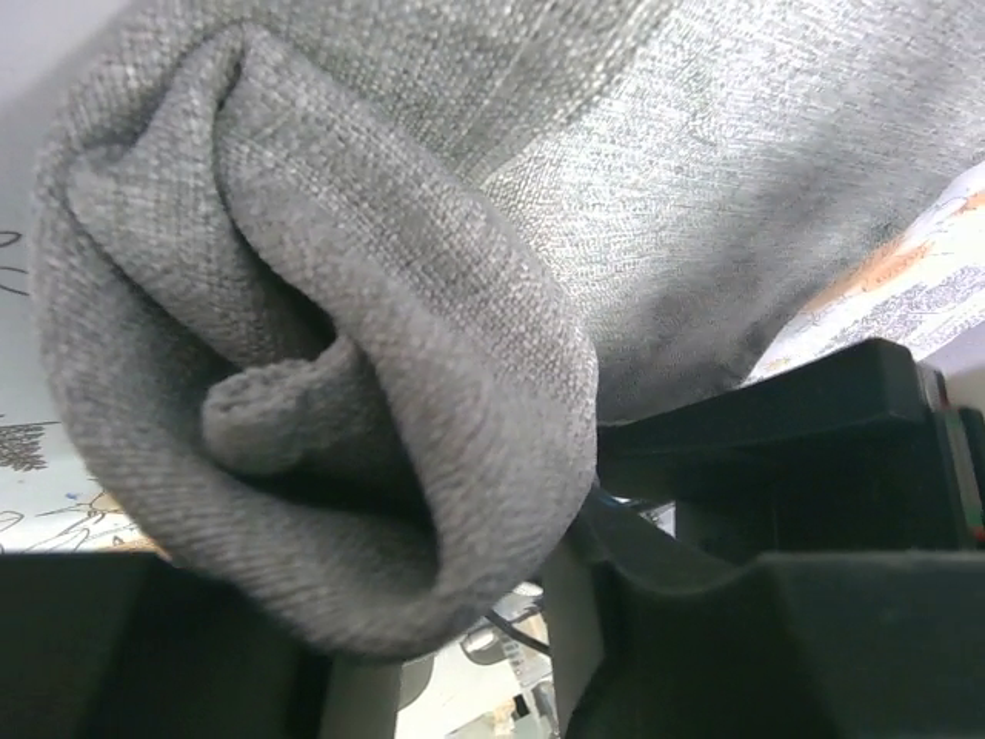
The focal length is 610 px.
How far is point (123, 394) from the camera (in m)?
0.066
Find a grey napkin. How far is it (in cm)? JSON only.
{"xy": [319, 370], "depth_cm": 7.0}
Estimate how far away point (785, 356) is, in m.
0.286
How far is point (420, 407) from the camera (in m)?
0.068
